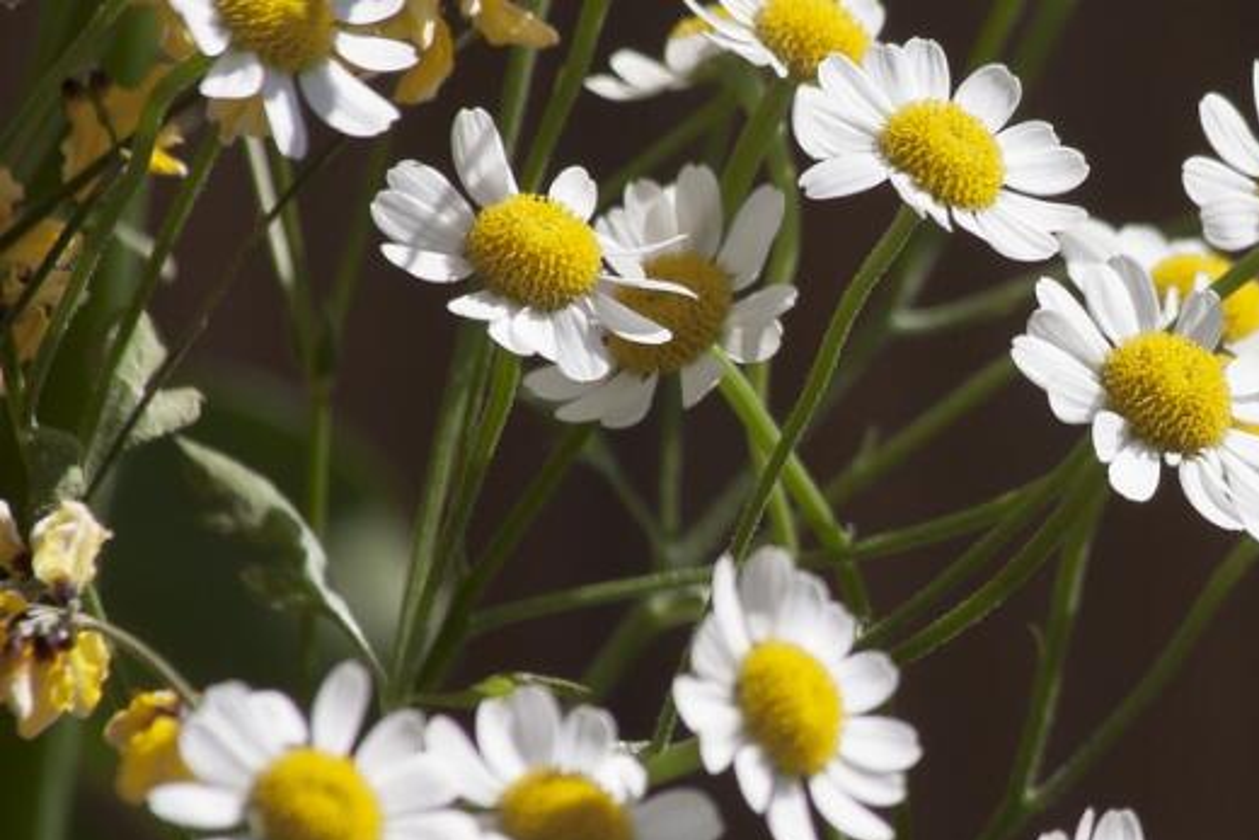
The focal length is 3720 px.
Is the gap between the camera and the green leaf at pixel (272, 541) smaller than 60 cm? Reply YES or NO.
YES

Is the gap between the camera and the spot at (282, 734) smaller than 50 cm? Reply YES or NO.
YES

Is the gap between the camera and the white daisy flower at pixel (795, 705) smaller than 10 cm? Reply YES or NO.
NO

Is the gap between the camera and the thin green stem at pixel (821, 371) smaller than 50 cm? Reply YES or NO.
YES

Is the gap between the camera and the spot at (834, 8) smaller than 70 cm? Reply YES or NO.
YES

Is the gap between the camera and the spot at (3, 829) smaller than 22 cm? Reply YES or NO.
NO

